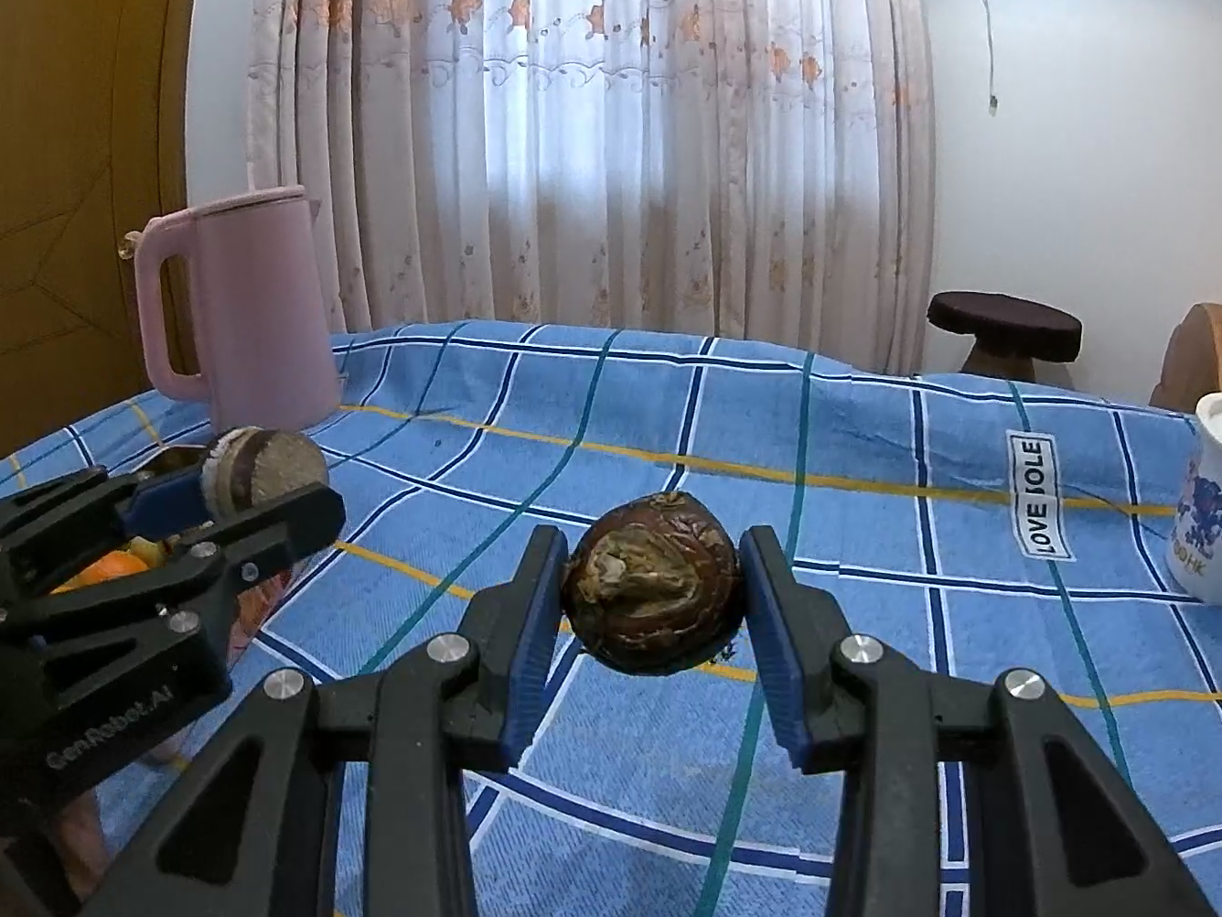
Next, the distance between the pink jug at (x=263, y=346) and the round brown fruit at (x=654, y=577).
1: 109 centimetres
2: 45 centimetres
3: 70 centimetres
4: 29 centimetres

2

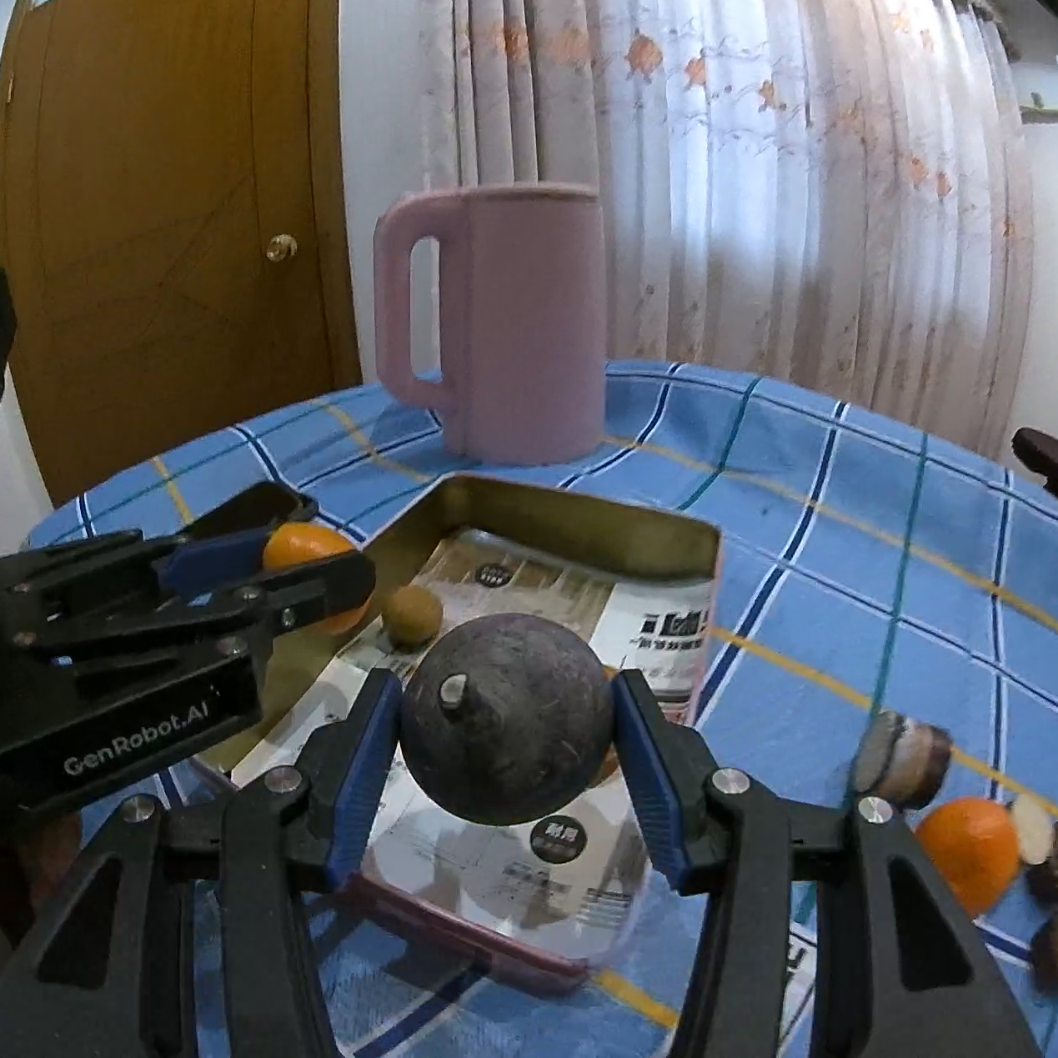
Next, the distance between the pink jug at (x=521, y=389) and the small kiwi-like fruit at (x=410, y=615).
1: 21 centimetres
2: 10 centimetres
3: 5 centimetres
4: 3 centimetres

1

